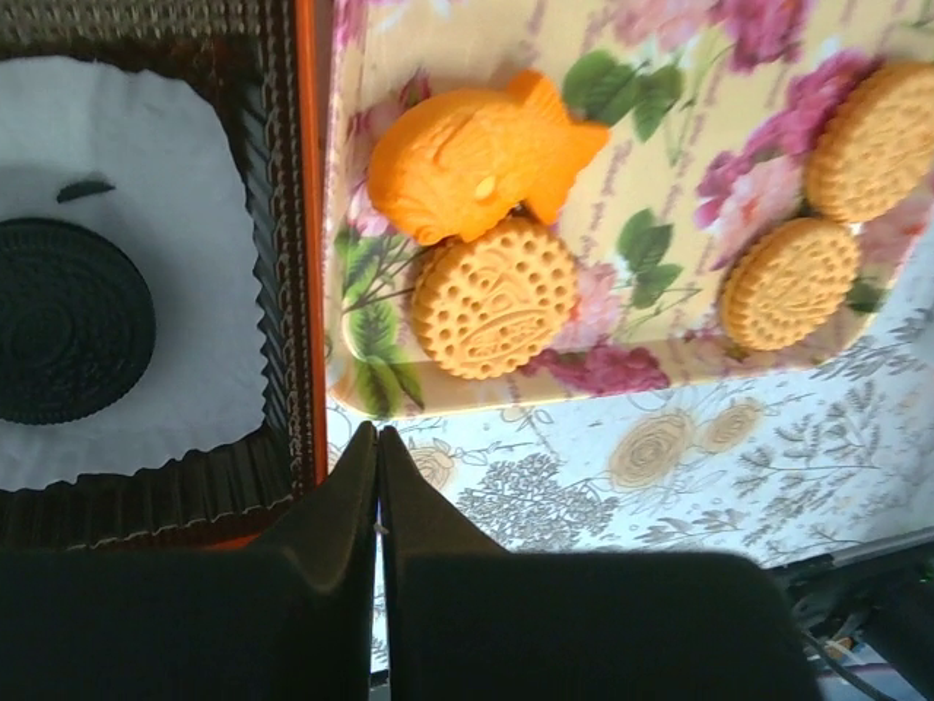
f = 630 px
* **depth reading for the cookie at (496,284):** 0.17 meters
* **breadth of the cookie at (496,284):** 0.05 meters
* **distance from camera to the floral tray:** 0.17 meters
